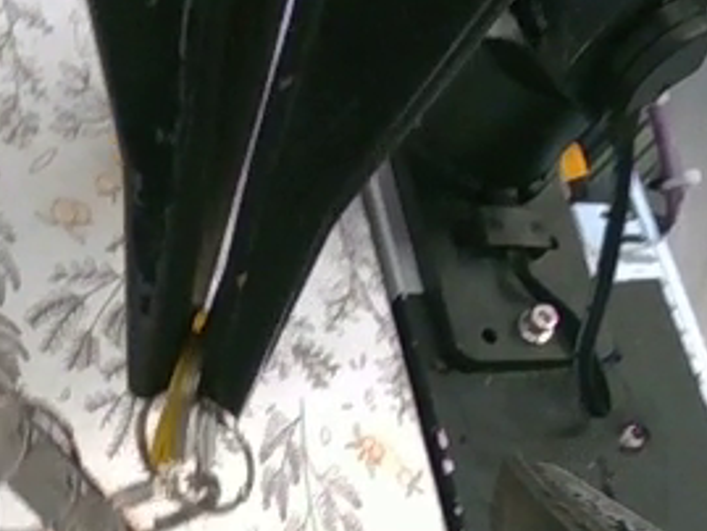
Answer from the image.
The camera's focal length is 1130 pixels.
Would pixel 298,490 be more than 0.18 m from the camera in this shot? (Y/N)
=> Y
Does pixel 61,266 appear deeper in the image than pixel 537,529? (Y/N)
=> Y
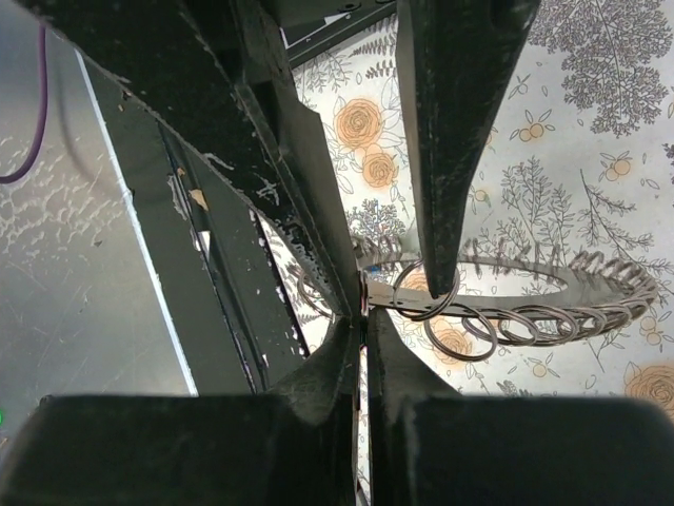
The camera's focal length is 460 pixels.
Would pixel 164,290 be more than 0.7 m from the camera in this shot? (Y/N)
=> N
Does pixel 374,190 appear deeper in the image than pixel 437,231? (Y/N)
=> Y
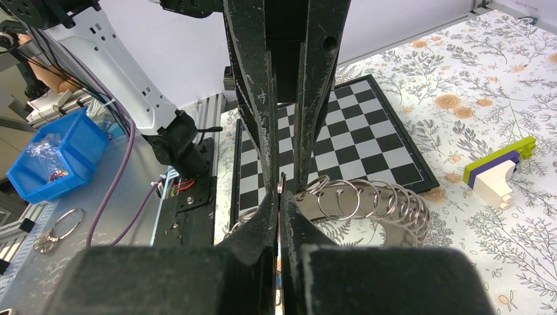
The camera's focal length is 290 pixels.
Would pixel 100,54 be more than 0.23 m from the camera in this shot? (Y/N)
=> Y
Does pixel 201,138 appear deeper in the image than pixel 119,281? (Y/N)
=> Y
